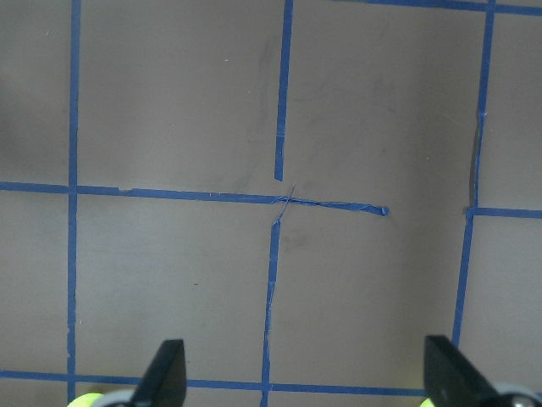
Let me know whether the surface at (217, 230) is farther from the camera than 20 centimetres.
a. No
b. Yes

b

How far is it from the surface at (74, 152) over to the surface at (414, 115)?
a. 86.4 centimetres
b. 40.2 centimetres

b

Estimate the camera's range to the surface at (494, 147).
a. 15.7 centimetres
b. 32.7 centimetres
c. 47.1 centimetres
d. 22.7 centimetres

c

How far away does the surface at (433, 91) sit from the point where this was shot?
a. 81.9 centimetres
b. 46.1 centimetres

b

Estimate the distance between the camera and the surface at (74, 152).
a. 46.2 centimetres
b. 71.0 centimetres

a

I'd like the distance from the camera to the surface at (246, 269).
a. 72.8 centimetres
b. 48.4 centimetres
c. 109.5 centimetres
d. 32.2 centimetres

b

